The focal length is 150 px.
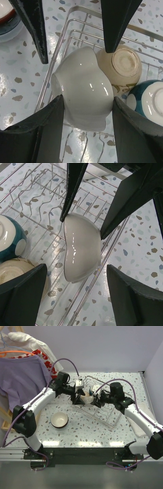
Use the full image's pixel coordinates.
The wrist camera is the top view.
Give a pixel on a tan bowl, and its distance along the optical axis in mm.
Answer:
(122, 67), 290 mm

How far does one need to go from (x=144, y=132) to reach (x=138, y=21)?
0.442 meters

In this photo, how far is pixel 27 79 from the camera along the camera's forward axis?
34.0 centimetres

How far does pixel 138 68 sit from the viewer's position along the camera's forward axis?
0.296 meters

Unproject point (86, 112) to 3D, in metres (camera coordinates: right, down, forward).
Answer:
(0.005, 0.029, 0.144)

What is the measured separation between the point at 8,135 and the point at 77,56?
0.378 ft

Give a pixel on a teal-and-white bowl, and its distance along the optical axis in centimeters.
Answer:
[157, 99], 28.6 centimeters

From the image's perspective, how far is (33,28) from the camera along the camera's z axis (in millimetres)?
116

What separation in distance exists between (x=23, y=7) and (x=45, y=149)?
0.089 meters

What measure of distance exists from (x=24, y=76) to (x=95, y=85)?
24.6cm

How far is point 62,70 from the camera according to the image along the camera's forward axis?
0.501ft

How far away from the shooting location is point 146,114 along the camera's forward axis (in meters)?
0.288

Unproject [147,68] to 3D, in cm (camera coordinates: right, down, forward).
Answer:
(18.1, -3.5, 40.2)

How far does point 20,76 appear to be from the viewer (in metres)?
0.338

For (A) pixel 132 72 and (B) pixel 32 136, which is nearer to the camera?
(B) pixel 32 136

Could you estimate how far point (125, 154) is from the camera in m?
0.087

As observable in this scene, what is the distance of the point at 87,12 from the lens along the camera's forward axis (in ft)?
0.936

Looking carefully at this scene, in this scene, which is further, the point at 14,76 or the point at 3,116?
the point at 14,76
